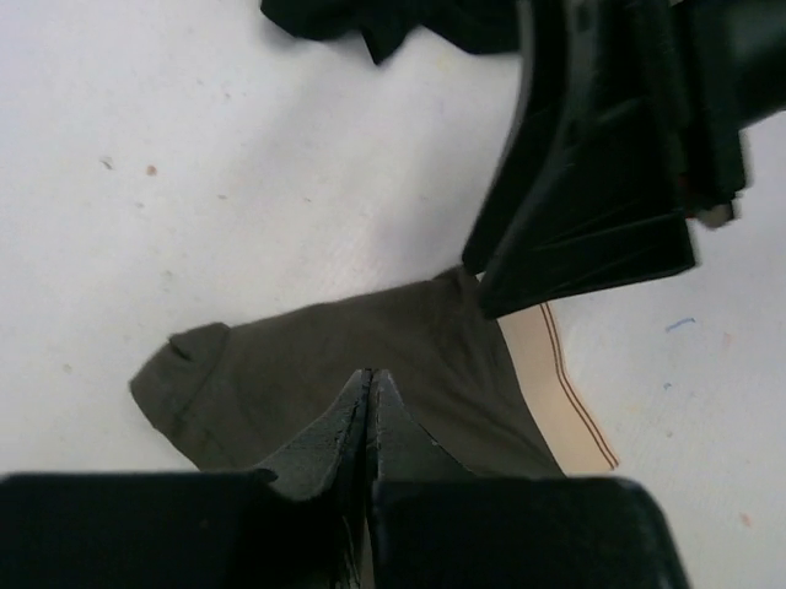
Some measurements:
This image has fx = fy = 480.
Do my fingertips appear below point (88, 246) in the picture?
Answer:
yes
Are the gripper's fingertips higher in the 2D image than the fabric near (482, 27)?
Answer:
no
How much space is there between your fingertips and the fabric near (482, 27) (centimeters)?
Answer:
29.8
